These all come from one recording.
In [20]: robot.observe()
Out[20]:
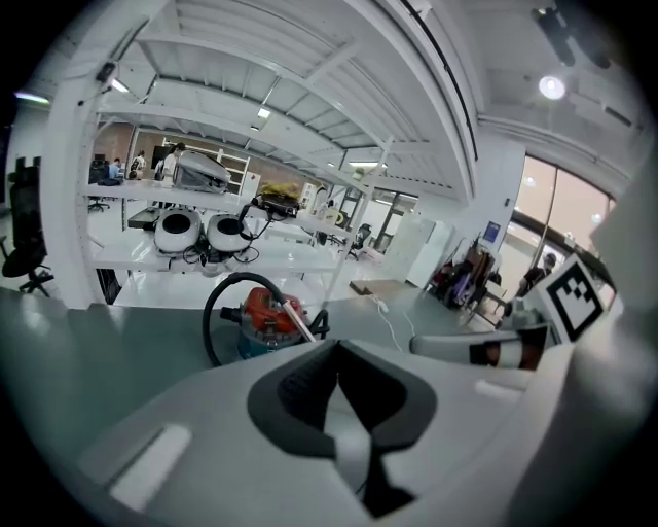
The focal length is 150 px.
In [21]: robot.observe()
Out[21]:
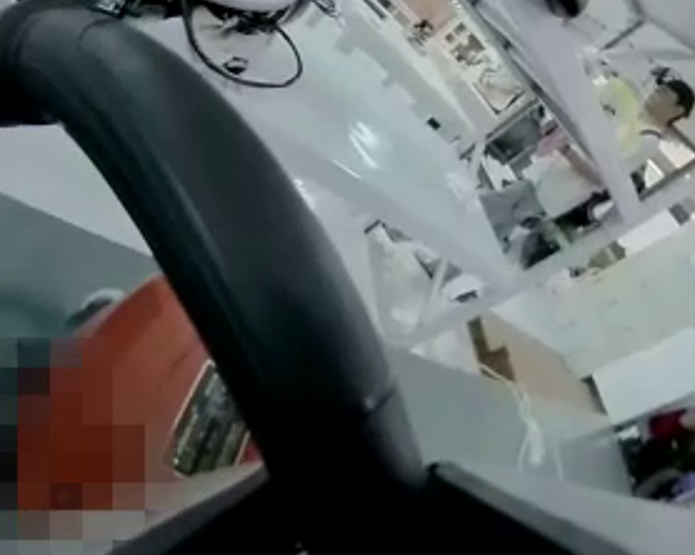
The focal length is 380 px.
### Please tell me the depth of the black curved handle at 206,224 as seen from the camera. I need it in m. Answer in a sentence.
I'd say 0.05 m.

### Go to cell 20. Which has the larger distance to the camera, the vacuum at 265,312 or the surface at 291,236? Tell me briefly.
Looks like the surface at 291,236.

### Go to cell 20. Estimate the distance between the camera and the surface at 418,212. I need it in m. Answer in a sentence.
It's about 3.91 m away.

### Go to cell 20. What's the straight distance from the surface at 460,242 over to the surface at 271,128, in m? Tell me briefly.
Looks like 5.41 m.

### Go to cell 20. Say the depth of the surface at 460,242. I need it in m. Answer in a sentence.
I'd estimate 3.00 m.

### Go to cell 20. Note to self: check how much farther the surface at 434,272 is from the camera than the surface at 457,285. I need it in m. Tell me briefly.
Around 0.54 m, I think.

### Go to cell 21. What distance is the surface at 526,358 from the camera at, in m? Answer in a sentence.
Its depth is about 2.17 m.

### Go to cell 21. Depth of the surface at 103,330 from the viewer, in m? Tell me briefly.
0.15 m from the camera.

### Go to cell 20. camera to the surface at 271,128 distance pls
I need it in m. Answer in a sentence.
The surface at 271,128 sits about 3.08 m away.

